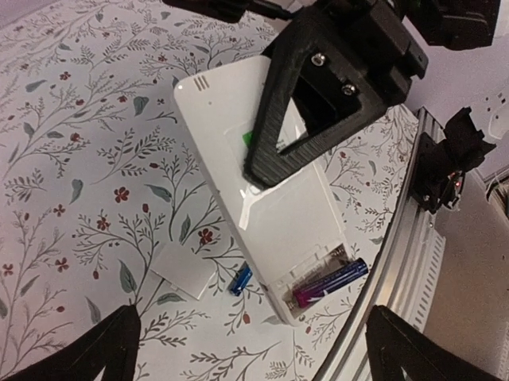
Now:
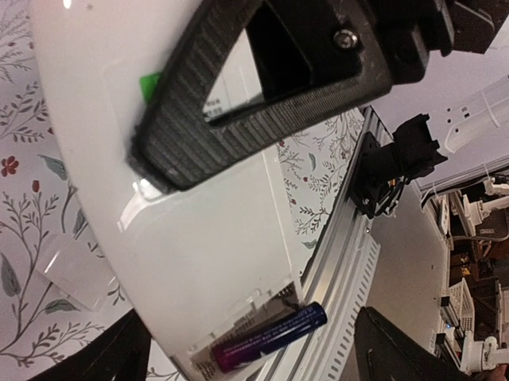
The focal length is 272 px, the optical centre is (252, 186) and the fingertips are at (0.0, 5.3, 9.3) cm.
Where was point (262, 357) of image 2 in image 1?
[326, 296]
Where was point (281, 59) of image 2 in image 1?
[316, 104]
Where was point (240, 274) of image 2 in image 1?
[306, 235]
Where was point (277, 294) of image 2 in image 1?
[333, 253]
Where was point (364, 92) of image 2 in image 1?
[366, 118]
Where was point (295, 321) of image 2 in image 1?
[346, 270]
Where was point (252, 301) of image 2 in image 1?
[315, 252]
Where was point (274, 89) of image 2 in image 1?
[317, 123]
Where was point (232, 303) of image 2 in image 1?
[302, 252]
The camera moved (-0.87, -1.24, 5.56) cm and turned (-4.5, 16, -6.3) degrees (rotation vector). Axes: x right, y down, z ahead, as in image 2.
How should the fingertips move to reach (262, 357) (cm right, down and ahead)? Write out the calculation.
Same point in image 1: (326, 296)
Lens distortion: too large to triangulate
Estimated depth ≈ 8.2 cm
Right of the camera ≈ 0.4 cm
Down from the camera ≈ 6.0 cm
Offset = (right, down, depth) − fingertips = (0.4, 6.0, 8.2) − (0.0, 5.3, 9.3) = (0.4, 0.7, -1.1) cm
Between the fingers? yes
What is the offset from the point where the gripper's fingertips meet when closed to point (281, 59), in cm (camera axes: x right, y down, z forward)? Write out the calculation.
Same point in image 1: (316, 104)
Lens distortion: too large to triangulate
Estimated depth ≈ 8.2 cm
Right of the camera ≈ 0.9 cm
Down from the camera ≈ -4.1 cm
Offset = (right, down, depth) − fingertips = (0.9, -4.1, 8.2) − (0.0, 5.3, 9.3) = (0.9, -9.4, -1.1) cm
Between the fingers? no
